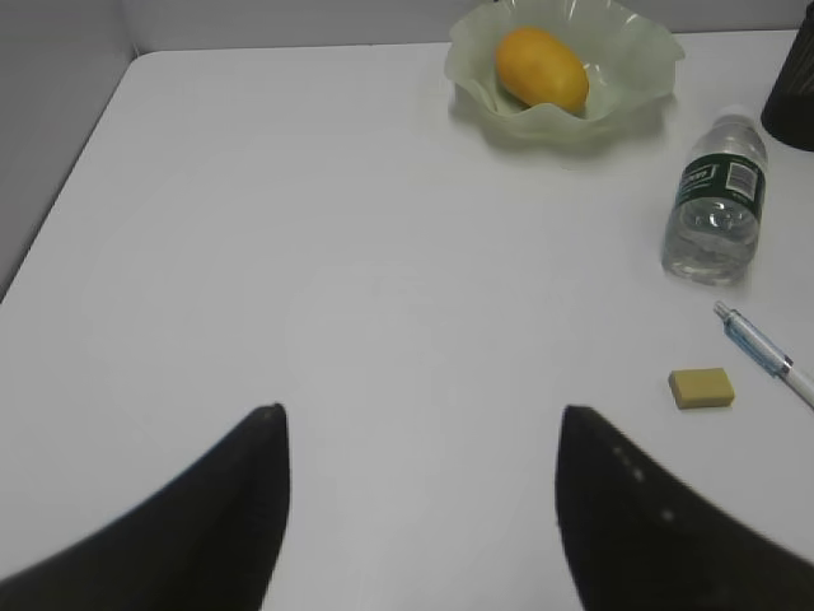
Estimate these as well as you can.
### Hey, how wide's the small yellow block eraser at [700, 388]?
I'd say 2 centimetres.

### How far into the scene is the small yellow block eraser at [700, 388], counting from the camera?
Maybe 38 centimetres.

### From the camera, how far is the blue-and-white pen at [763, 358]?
That's 40 centimetres.

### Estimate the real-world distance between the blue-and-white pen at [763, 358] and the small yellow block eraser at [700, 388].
Looks like 6 centimetres.

